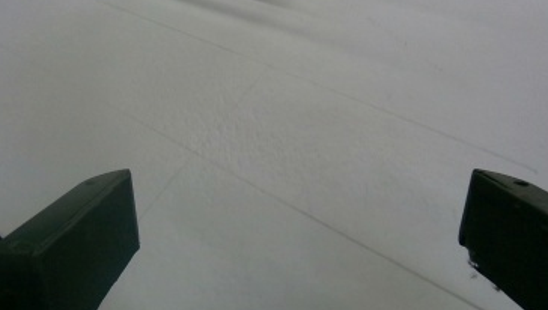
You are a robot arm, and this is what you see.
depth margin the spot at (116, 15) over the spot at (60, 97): 5.2 centimetres
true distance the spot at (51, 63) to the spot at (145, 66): 8.7 centimetres
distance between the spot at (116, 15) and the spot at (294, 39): 17.3 centimetres
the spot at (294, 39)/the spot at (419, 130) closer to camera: The spot at (419, 130)
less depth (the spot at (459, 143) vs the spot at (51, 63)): The spot at (459, 143)
